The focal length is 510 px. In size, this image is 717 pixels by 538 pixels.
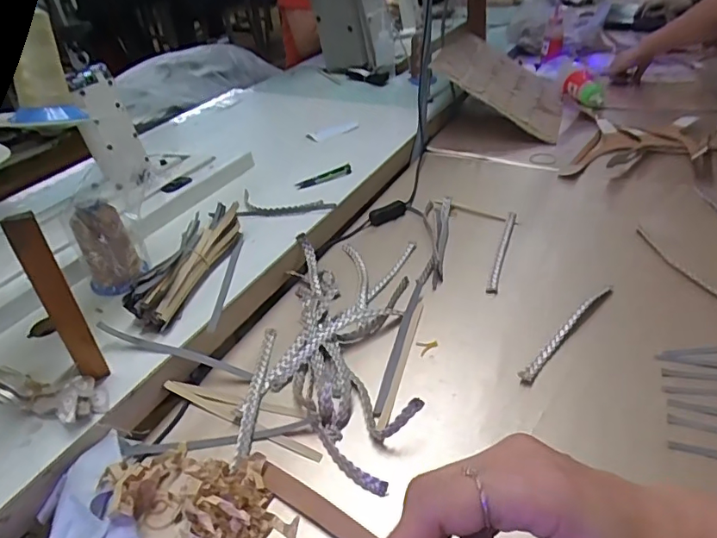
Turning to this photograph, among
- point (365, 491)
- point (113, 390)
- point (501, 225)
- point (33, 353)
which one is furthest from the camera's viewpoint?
point (501, 225)

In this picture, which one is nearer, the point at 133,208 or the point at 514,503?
the point at 514,503

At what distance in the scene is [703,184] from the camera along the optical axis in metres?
0.780

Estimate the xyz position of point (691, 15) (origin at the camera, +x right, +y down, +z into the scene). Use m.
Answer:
(0.578, -0.440, 0.872)

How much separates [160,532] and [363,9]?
110.9 cm

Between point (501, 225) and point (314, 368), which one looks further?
point (501, 225)

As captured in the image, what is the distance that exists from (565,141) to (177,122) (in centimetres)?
78.8

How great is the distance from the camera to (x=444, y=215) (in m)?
0.769

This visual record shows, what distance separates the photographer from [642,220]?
0.709 meters

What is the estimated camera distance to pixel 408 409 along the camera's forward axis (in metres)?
0.456

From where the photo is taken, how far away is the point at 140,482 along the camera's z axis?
424 mm

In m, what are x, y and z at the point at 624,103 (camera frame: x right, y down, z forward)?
(0.558, -0.348, 1.057)

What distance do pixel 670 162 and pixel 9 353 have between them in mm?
993

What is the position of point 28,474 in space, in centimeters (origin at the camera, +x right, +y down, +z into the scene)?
(-28.1, 17.5, 44.4)

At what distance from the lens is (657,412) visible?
0.468 meters

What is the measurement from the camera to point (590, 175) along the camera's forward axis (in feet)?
2.710

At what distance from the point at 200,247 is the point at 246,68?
3.055 ft

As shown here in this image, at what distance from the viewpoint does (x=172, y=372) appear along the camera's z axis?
0.539 metres

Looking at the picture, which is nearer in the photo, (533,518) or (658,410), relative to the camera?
(533,518)

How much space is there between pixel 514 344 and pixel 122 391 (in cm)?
41.1

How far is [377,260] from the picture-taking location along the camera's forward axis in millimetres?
720

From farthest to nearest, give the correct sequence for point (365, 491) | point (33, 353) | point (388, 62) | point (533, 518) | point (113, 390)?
point (388, 62), point (33, 353), point (113, 390), point (365, 491), point (533, 518)

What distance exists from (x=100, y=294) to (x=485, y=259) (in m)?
0.498
